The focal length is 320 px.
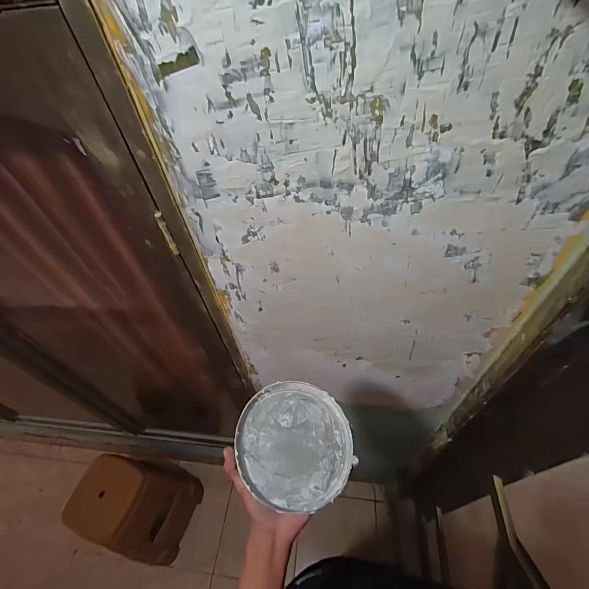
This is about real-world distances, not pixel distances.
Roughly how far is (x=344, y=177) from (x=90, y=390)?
1.56 m

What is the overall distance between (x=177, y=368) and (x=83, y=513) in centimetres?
67.6

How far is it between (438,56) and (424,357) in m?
0.57

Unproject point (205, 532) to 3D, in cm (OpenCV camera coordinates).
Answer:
(-45.2, 121.0, 160.9)

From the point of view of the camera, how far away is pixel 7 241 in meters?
0.92

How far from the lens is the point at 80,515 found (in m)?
1.16

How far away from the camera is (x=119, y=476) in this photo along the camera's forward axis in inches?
48.95

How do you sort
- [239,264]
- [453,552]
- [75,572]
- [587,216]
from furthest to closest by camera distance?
[75,572] → [453,552] → [239,264] → [587,216]

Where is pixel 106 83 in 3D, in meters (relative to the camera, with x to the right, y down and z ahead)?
(-0.215, -0.241, 0.362)

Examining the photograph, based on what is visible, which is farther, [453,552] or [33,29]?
[453,552]

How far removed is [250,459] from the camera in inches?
15.40

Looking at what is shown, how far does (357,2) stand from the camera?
0.919 feet

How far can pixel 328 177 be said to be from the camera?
41.1 cm

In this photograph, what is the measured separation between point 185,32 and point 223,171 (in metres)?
0.15

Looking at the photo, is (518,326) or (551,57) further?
(518,326)

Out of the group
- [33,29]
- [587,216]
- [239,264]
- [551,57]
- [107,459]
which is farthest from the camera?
[107,459]

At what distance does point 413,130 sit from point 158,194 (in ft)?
1.17

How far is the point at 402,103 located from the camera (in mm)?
335

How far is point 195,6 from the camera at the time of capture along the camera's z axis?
296 millimetres

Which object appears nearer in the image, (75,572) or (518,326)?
(518,326)

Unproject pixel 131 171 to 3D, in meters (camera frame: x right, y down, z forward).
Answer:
(-0.232, -0.175, 0.451)

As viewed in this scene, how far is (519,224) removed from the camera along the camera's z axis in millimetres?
426

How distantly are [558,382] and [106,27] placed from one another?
34.00 inches
